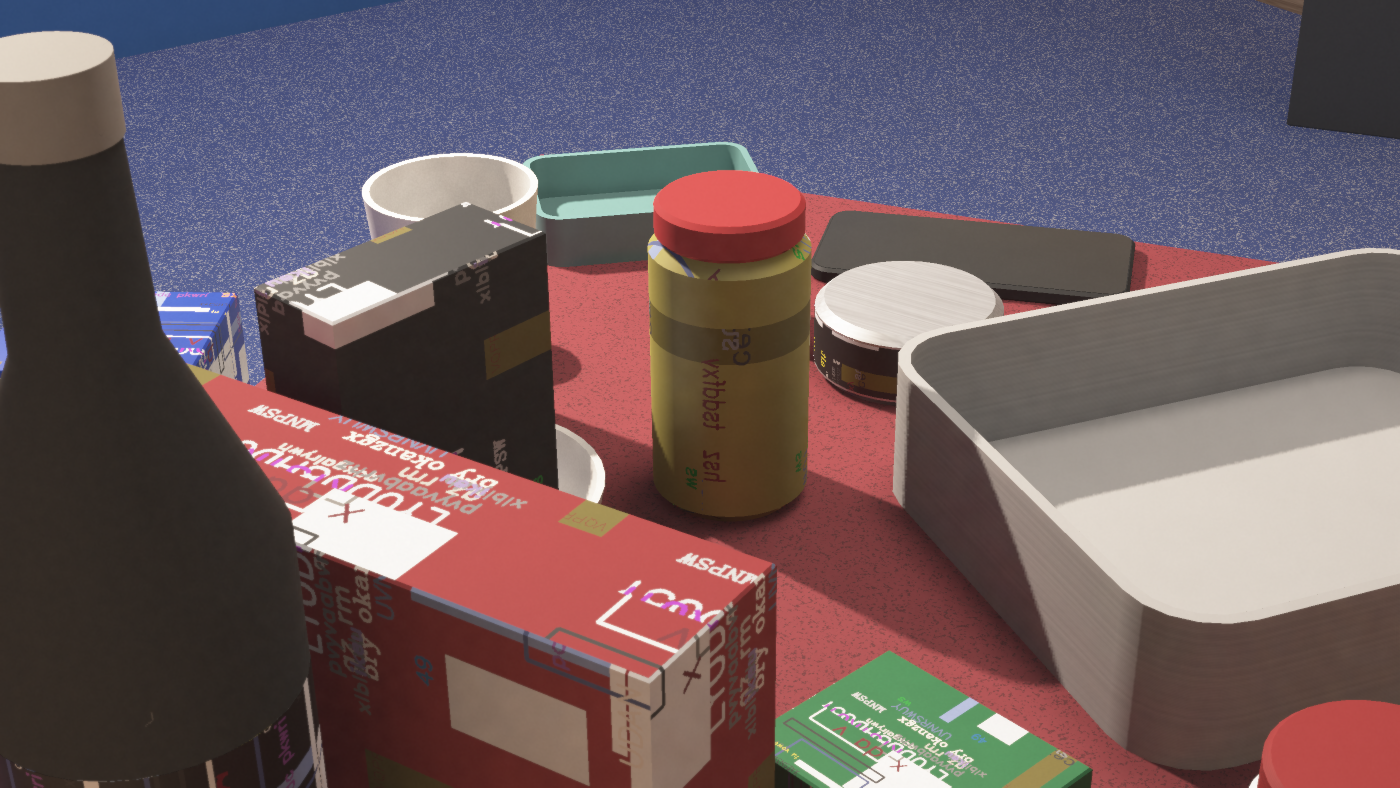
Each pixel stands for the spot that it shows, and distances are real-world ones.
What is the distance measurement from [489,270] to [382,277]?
34 millimetres

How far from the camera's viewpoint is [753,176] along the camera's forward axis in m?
0.777

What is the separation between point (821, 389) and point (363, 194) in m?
0.223

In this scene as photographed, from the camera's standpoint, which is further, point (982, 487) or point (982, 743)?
point (982, 487)

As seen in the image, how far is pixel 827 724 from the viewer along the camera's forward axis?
2.117 feet

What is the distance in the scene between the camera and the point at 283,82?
369.9 centimetres

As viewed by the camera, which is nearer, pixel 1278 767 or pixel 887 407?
pixel 1278 767

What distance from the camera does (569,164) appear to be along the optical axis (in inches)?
42.28

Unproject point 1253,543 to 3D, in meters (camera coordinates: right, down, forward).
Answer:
(0.216, 0.058, 0.777)

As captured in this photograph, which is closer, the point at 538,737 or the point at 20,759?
the point at 20,759

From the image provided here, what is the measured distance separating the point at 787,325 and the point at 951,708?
175 mm

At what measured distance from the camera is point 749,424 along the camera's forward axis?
0.772 metres

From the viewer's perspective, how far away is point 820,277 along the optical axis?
99.0cm

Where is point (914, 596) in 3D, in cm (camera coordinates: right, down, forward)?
(8.1, 7.6, 75.3)

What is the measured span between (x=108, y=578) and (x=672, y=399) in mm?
381

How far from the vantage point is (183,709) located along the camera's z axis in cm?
42.9

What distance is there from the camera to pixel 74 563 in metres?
0.413

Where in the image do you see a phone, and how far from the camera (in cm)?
(983, 254), 100.0 cm
